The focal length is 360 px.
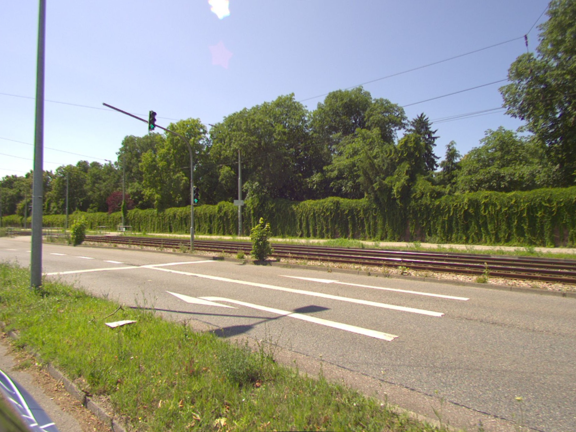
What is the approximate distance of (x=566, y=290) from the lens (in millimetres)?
7604

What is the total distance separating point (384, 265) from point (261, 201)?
2068 centimetres

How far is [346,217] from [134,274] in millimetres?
17809

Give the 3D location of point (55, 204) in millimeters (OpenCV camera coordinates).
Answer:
(-51197, -2518, 81645)

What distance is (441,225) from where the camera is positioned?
21.3m

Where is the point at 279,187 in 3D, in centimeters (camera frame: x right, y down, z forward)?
(-77, -253, 3236)

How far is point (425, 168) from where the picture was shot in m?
23.3

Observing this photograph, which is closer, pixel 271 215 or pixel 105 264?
pixel 105 264

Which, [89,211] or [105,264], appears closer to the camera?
[105,264]

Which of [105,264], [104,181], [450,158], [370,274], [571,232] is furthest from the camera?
[104,181]

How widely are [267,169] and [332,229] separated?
8313mm

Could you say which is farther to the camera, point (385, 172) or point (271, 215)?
point (271, 215)

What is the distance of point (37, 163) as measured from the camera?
705 cm

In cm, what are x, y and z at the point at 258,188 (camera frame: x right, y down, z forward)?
(-286, -264, 3525)

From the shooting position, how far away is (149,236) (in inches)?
1495

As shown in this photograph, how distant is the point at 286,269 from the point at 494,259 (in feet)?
27.5

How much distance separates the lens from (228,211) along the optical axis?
35361mm

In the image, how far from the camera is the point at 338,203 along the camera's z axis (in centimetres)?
2647

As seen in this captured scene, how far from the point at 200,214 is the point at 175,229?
529 centimetres

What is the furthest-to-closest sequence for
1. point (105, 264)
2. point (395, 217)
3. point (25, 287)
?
1. point (395, 217)
2. point (105, 264)
3. point (25, 287)

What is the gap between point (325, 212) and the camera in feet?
88.6

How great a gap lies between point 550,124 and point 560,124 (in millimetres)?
569

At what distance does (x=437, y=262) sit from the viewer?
12.3 m
